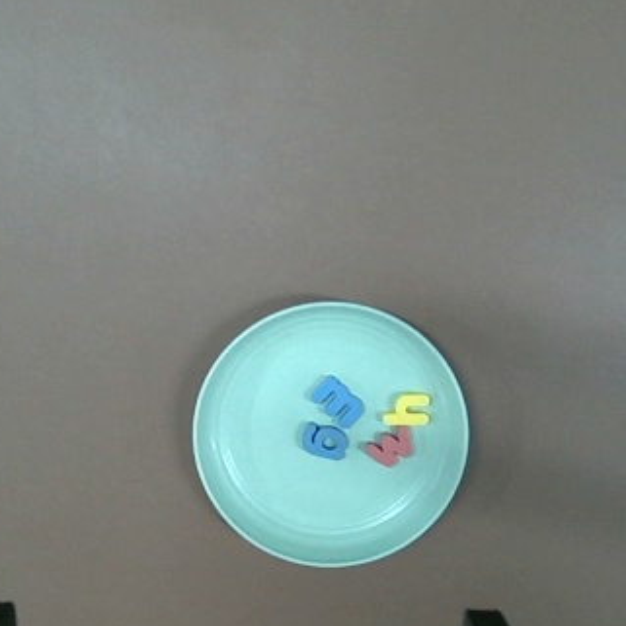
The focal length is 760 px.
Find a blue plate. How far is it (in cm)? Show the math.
Position in the image: (268, 441)
Edges: (194, 434), (467, 434)
Size in pixels = 467 − 194 = 273 px
True size ≈ 19.9 cm
Distance from the camera = focal length × true size / size in pixels = 760 × 19.9 / 273 = 55.4 cm
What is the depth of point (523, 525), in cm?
58.5
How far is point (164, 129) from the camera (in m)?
0.54
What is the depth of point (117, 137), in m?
0.54
